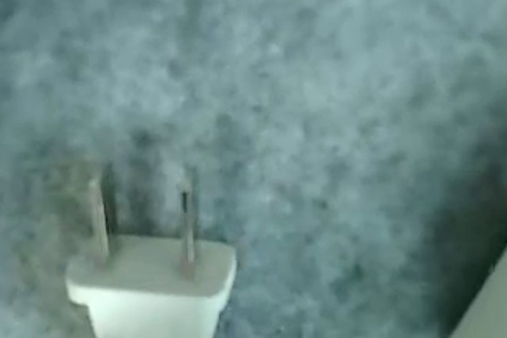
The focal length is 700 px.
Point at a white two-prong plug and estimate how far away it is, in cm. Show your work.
Pixel: (154, 293)
Endpoints: (67, 286), (216, 327)
Span in the image = sqrt((216 - 67)^2 + (327 - 286)^2) = 155 px
True span ≈ 2.3 cm
Distance = focal length * true span / span in the image = 700 * 2.3 / 155 = 10.4 cm
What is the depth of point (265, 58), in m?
0.10
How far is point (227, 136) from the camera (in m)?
0.10
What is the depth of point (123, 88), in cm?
9.7
